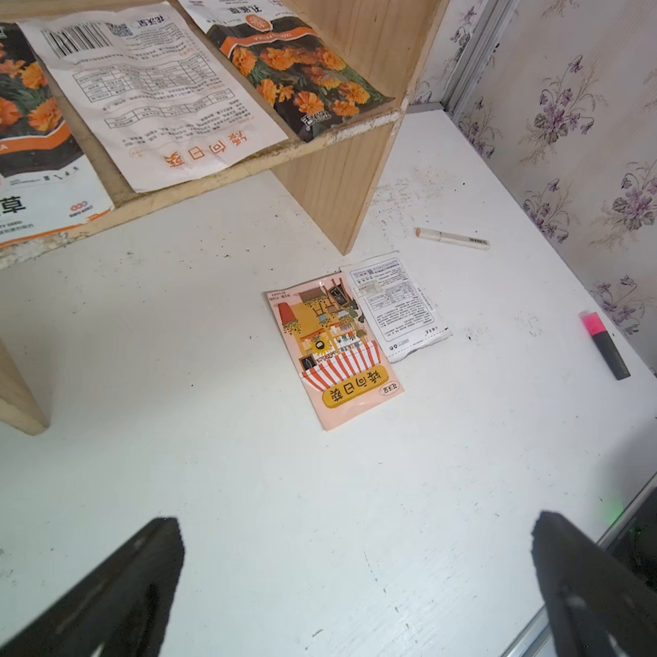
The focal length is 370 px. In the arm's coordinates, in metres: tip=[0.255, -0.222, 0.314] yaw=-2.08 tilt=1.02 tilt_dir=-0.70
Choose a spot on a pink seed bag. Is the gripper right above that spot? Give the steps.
Pink seed bag: pixel (334, 346)
Going straight down, the gripper lands at: (264, 547)
Gap right in the image ≈ 0.061 m
Gap up in the image ≈ 0.203 m
Image right, in the arm's axes = (cos(yaw), sin(yaw)) = (cos(-2.08), sin(-2.08)) = (-0.487, -0.873)
Image up, in the arm's axes = (-sin(yaw), cos(yaw)) = (0.873, -0.487)
Move = gap right × image right + gap up × image up = 0.061 × (-0.487, -0.873) + 0.203 × (0.873, -0.487) = (0.148, -0.152) m
New position = tip + move = (0.255, -0.222) + (0.148, -0.152) = (0.403, -0.374) m
Distance to move = √(0.148² + (-0.152)²) = 0.212 m
Lined up (within 0.02 m)? 0.212 ≥ 0.02, so no
